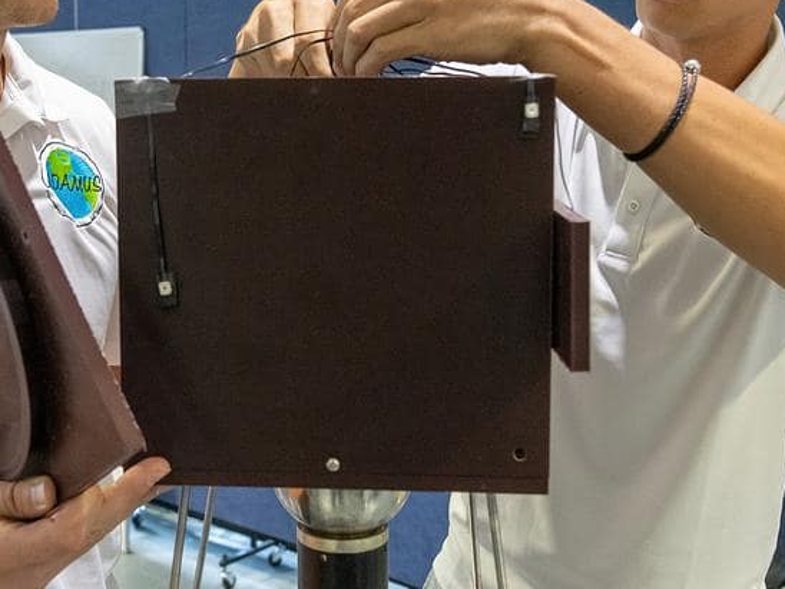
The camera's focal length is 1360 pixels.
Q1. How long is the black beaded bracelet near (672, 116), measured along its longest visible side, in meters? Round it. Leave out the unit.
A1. 0.07

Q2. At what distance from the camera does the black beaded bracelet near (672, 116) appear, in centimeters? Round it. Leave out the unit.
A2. 83

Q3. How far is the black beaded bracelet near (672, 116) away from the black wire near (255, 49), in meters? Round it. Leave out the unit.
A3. 0.28

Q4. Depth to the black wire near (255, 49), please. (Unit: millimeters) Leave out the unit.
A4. 930

